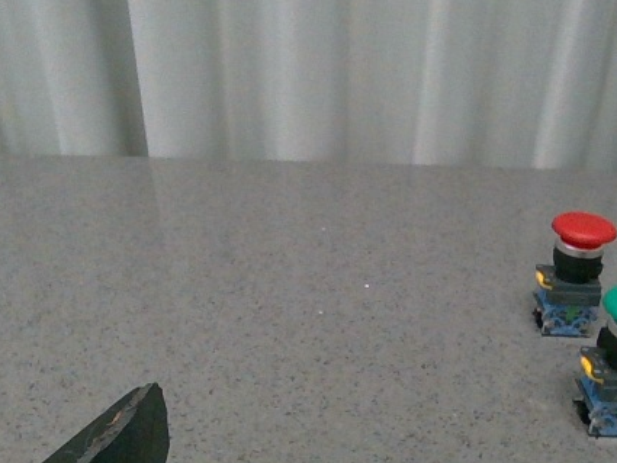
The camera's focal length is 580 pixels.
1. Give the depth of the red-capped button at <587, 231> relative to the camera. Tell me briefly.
The estimated depth of the red-capped button at <587, 231> from the camera is 34.8 cm.
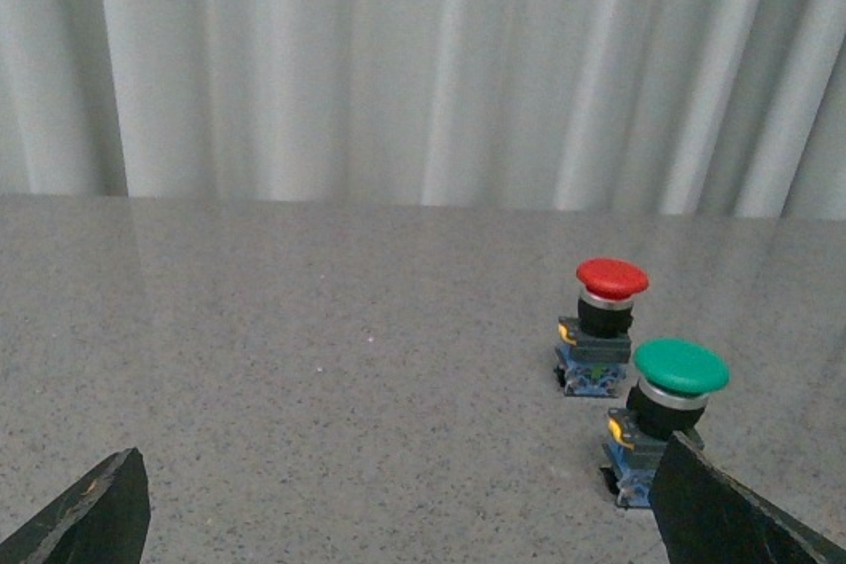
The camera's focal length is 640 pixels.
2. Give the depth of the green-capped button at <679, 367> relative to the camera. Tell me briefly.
The estimated depth of the green-capped button at <679, 367> from the camera is 27.1 cm.
